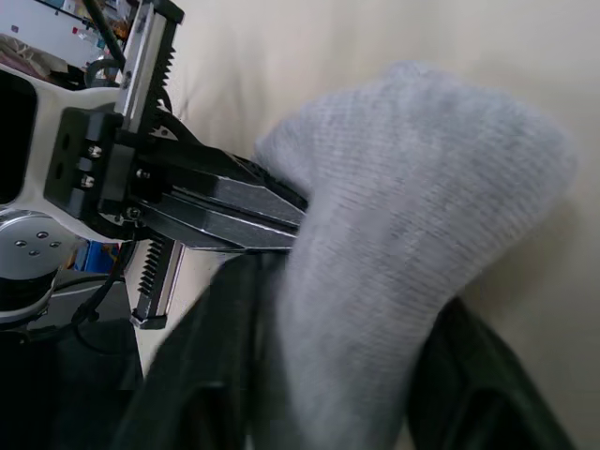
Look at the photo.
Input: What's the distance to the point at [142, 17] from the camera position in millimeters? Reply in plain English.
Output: The camera is 125 millimetres from the point at [142, 17].
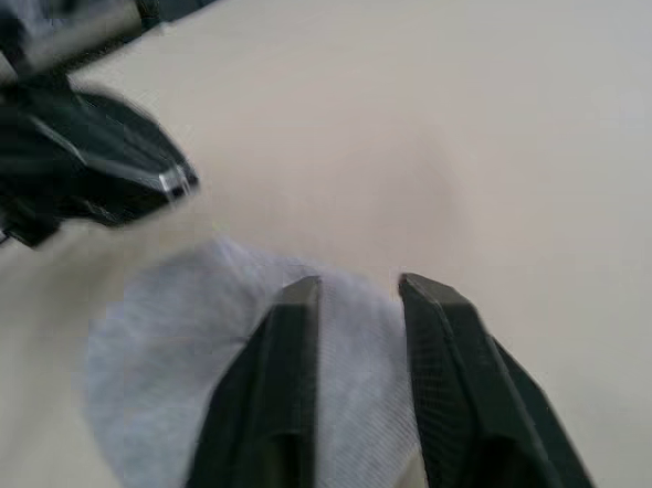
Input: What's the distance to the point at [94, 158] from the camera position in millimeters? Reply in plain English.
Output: The camera is 105 millimetres from the point at [94, 158].
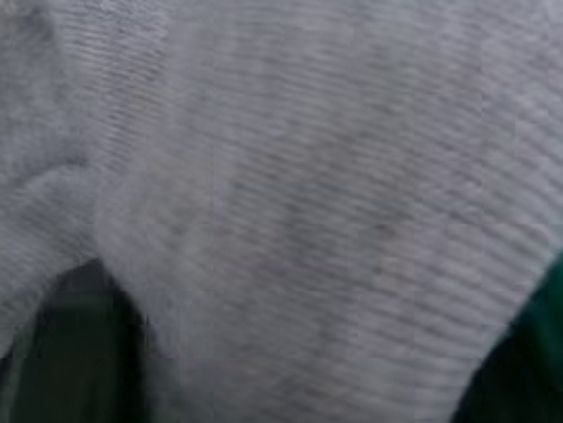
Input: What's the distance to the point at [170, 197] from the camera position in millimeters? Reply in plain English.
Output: The camera is 70 millimetres from the point at [170, 197].
